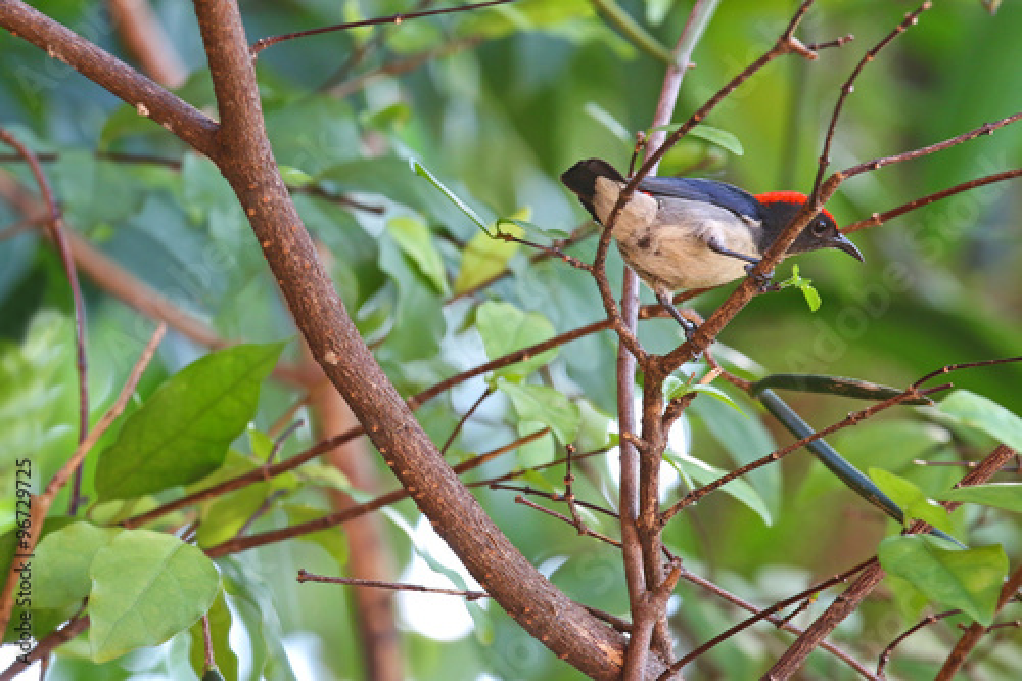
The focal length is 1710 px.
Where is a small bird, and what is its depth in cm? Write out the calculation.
Pixel: (695, 228)
Edges: (561, 180), (861, 254)
Size in the image = sqrt((861 - 561)^2 + (254 - 180)^2) = 309 px
Physical size ≈ 8.4 cm
Distance = focal length * physical size / size in the image = 1710 * 8.4 / 309 = 46.5 cm
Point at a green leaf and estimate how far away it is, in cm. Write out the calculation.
Pixel: (187, 424)
Edges: (103, 497), (283, 344)
Size in the image = sqrt((283 - 103)^2 + (497 - 344)^2) = 236 px
Physical size ≈ 6.0 cm
Distance = focal length * physical size / size in the image = 1710 * 6.0 / 236 = 43.5 cm
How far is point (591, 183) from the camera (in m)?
0.44
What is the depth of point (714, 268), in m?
0.46
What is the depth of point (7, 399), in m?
0.56
